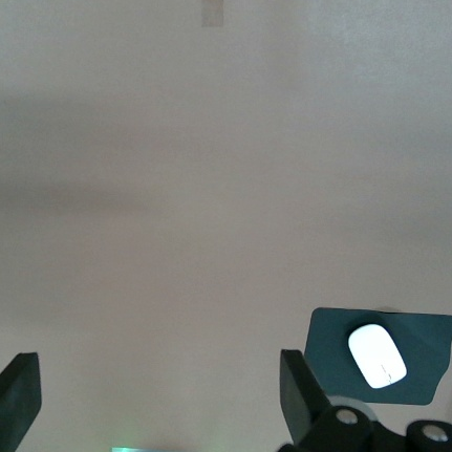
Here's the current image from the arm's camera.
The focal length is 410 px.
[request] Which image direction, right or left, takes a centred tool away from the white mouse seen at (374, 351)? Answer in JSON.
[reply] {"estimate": "left"}
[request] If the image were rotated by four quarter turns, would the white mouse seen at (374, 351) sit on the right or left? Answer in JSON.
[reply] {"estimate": "right"}
